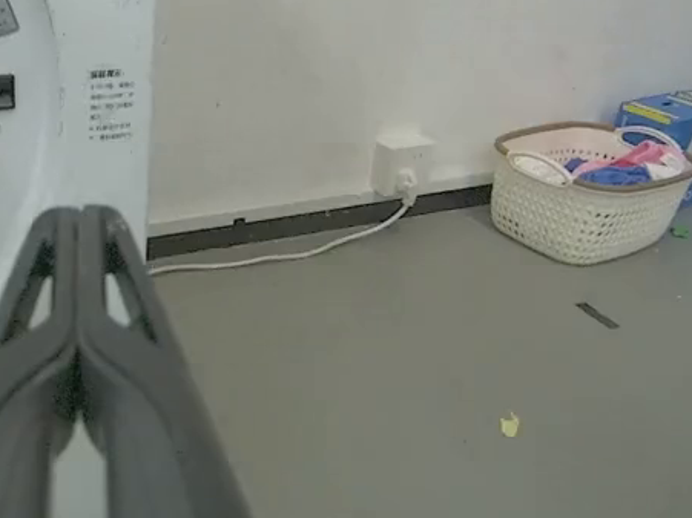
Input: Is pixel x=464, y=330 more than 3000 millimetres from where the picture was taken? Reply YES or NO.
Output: NO.
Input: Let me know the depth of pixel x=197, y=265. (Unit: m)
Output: About 1.197 metres.
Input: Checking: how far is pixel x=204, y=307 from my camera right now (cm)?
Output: About 110.5 centimetres.
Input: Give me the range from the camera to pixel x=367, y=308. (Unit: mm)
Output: About 1175 millimetres.
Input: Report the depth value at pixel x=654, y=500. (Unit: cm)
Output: About 95.4 centimetres.
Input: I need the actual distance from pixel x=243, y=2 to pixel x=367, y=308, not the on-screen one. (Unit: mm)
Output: About 481 millimetres.
